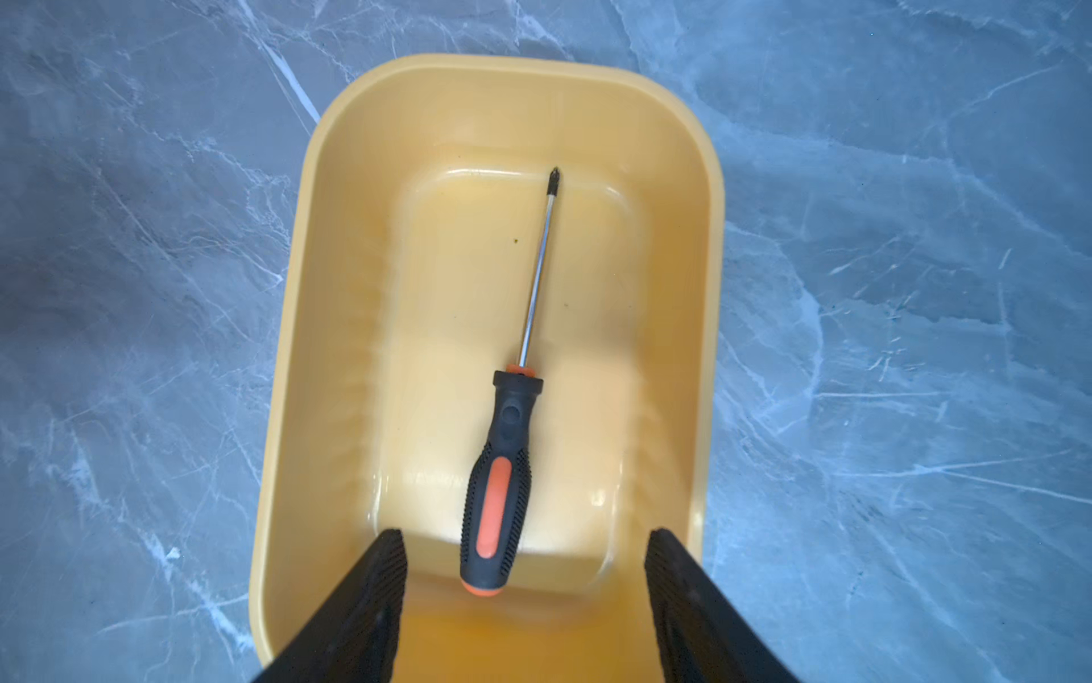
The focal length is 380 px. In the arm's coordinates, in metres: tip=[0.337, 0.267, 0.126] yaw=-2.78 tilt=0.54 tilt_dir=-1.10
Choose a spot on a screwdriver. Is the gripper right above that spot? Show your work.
Screwdriver: at (498, 489)
Spot straight below the gripper: (545, 448)
Offset right in the image ≈ -0.020 m
Offset up in the image ≈ -0.012 m
Image right, in the arm's axes = (cos(yaw), sin(yaw)) = (cos(-2.78), sin(-2.78)) = (-0.935, -0.354)
Image up, in the arm's axes = (-sin(yaw), cos(yaw)) = (0.354, -0.935)
Move = offset right × image right + offset up × image up = -0.020 × (-0.935, -0.354) + (-0.012) × (0.354, -0.935) = (0.014, 0.018) m
Goal = tip + move = (0.337, 0.267) + (0.014, 0.018) = (0.351, 0.285) m
Length of the move = √(0.014² + 0.018²) = 0.023 m
Lined up (within 0.02 m)? 0.023 ≥ 0.02, so no
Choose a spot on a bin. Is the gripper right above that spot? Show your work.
Bin: at (441, 140)
Spot straight below the gripper: (545, 448)
Offset right in the image ≈ -0.051 m
Offset up in the image ≈ 0.146 m
Image right, in the arm's axes = (cos(yaw), sin(yaw)) = (cos(-2.78), sin(-2.78)) = (-0.935, -0.354)
Image up, in the arm's axes = (-sin(yaw), cos(yaw)) = (0.354, -0.935)
Move = offset right × image right + offset up × image up = -0.051 × (-0.935, -0.354) + 0.146 × (0.354, -0.935) = (0.099, -0.118) m
Goal = tip + move = (0.337, 0.267) + (0.099, -0.118) = (0.436, 0.149) m
Length of the move = √(0.099² + (-0.118)²) = 0.154 m
Lined up (within 0.02 m)? 0.154 ≥ 0.02, so no
